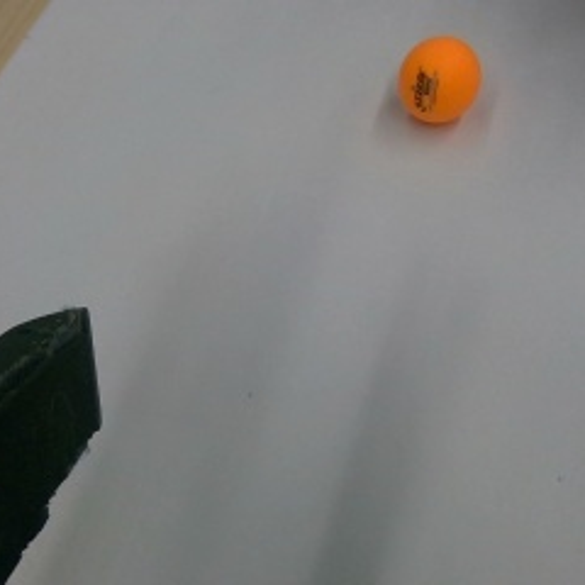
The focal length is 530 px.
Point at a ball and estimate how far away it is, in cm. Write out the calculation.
Location: (442, 79)
Endpoints: (439, 37), (439, 125)
Size in pixels = 125 - 37 = 88 px
Real size ~ 4.0 cm
Distance = focal length * real size / size in pixels = 530 * 4.0 / 88 = 24.1 cm
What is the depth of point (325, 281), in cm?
25.0
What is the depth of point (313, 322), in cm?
24.2
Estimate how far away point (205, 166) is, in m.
0.294
